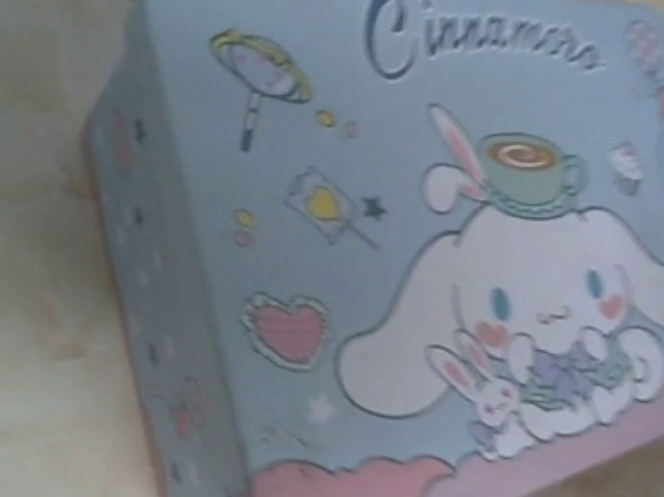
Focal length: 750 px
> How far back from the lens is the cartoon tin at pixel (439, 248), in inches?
~6.8 inches.
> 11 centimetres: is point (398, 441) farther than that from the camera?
Yes.
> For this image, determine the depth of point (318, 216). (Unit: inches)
~6.3 inches.
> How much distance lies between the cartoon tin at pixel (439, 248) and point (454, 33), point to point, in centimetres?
~5.7 centimetres.
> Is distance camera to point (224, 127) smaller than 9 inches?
Yes.
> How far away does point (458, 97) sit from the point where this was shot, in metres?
~0.187 metres.
